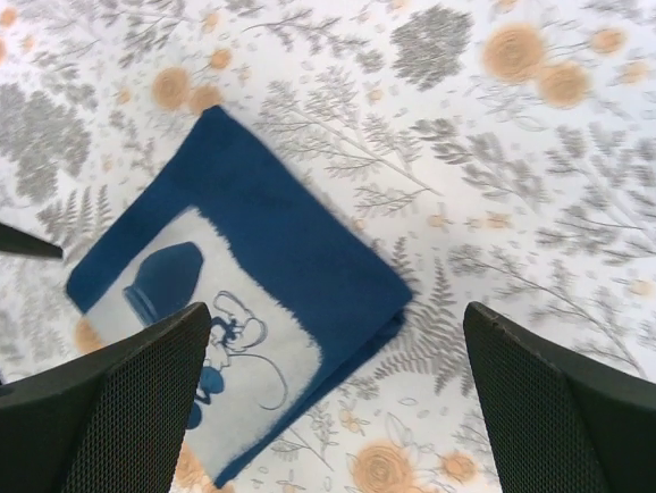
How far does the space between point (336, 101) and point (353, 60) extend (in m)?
0.034

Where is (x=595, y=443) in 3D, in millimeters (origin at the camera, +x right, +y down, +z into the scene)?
(44, 32, 71)

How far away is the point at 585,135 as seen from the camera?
0.954 feet

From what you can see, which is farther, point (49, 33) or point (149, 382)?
point (49, 33)

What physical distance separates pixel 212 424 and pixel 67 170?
28.3 centimetres

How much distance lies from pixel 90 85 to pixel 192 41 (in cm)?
11.9

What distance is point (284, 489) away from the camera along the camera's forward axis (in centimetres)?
34.6

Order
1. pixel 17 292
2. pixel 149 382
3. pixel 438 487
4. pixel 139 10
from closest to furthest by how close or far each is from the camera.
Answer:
1. pixel 149 382
2. pixel 438 487
3. pixel 139 10
4. pixel 17 292

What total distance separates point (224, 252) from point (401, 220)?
0.467 ft

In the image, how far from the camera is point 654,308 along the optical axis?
271 millimetres

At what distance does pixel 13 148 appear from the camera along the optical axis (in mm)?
467

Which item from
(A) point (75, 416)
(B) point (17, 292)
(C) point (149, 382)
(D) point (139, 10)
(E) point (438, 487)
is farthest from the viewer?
(B) point (17, 292)

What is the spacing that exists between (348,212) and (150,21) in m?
0.268

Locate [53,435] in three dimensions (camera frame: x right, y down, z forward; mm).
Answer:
(-43, 30, 70)

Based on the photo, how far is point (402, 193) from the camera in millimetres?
329

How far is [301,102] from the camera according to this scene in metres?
0.361

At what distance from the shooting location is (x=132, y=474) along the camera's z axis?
0.095 m

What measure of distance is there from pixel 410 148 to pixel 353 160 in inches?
1.73

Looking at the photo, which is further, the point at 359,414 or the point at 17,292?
the point at 17,292

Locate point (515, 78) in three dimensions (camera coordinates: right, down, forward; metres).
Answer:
(0.131, -0.117, 0.308)

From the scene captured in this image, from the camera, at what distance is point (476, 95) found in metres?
0.316

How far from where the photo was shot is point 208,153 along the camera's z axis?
37.3cm

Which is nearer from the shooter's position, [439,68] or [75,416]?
[75,416]
